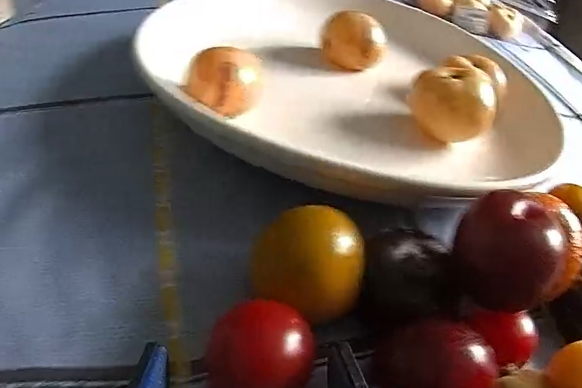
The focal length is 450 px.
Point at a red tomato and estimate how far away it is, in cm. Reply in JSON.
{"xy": [259, 355], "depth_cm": 11.2}
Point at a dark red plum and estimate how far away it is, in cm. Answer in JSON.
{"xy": [511, 248], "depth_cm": 11.6}
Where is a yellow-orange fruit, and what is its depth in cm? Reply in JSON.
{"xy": [307, 261], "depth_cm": 12.8}
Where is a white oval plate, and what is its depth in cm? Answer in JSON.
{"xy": [523, 153], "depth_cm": 21.3}
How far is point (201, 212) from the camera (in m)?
0.18
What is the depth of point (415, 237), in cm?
15.1
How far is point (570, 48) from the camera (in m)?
1.27
